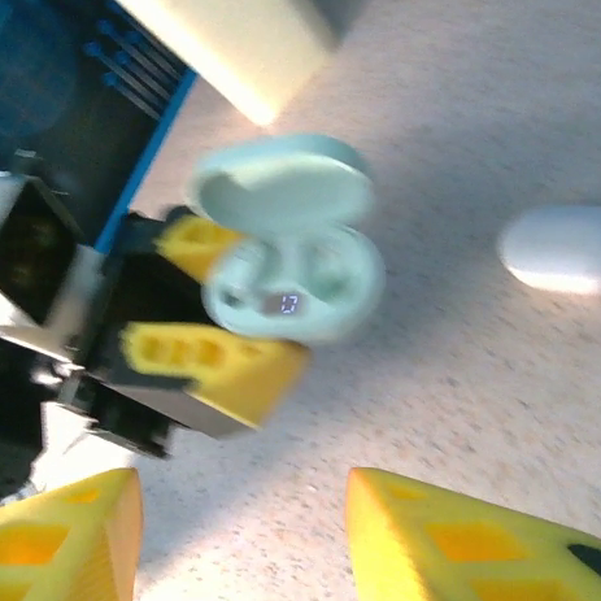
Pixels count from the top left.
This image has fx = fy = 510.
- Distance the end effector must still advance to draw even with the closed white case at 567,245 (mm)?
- 166 mm.
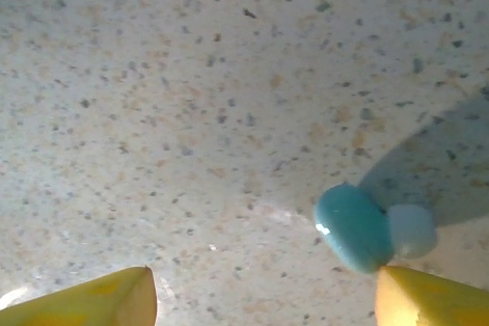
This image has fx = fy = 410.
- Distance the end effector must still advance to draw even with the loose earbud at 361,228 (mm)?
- 9 mm.
